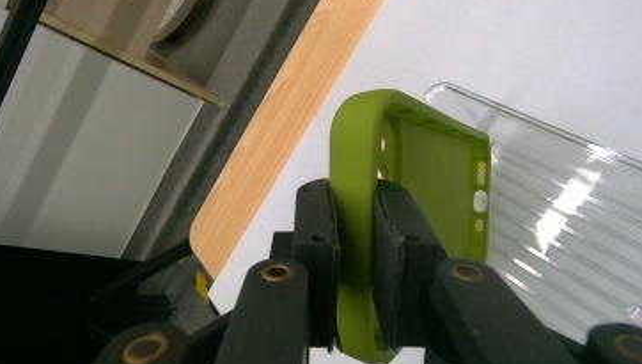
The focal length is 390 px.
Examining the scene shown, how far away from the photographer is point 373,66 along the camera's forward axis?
12.66 inches

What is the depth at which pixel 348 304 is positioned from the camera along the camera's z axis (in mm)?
96

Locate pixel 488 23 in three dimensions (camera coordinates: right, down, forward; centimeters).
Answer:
(11.7, -11.1, 27.4)

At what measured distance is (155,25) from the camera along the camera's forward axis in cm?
120.1

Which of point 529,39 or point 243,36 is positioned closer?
point 529,39

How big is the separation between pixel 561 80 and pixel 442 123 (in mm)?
129

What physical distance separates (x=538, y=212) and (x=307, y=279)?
20.5 cm

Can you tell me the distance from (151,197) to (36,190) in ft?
1.238

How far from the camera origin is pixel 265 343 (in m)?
0.055

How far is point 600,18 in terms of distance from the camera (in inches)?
9.24

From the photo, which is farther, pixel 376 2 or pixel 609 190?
pixel 376 2

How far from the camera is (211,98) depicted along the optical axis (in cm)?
142.6

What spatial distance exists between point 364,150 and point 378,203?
14 mm

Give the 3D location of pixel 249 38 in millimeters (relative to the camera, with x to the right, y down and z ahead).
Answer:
(-275, -547, 1460)

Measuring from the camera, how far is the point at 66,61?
106.0cm

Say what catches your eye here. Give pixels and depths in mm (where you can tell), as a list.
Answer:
- clear plastic tray (589,217)
- lime-green phone case (414,167): 163 mm

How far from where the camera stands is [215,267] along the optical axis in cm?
40.5

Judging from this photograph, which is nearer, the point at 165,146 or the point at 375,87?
the point at 375,87
